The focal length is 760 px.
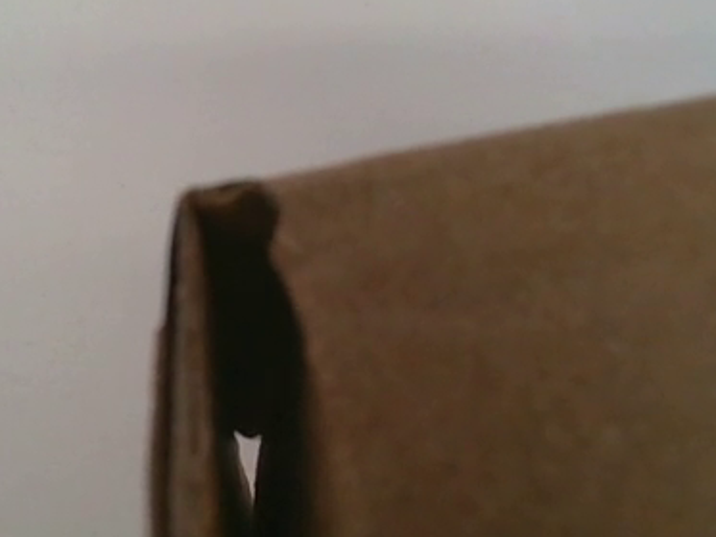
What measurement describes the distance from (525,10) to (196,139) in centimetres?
14.9

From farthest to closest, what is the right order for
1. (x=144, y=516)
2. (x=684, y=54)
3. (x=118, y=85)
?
(x=684, y=54) > (x=118, y=85) > (x=144, y=516)

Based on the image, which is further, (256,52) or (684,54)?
(684,54)

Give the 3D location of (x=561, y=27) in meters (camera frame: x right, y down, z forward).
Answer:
(0.079, -0.095, 0.315)

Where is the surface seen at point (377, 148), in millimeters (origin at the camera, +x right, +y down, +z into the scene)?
(6, -41, 264)

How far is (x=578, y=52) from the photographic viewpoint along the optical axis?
31.1 centimetres

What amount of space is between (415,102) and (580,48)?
79 millimetres

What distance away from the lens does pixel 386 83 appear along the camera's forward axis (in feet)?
0.915

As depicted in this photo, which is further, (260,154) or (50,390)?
(260,154)

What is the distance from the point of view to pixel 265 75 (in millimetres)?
266

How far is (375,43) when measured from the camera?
0.287 meters

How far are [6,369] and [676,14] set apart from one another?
0.299 m

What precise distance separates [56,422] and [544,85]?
0.214 metres

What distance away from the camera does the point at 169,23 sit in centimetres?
26.6

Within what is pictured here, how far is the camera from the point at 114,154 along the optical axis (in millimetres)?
236

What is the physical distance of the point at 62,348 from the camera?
0.203m

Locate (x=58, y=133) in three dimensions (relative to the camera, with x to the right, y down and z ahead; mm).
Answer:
(-96, -44, 234)

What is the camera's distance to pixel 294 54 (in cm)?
27.4

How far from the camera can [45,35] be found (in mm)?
250

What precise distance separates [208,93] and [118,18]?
0.044 m

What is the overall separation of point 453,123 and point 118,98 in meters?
0.118

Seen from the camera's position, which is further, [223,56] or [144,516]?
[223,56]

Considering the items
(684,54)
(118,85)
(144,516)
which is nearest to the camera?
(144,516)
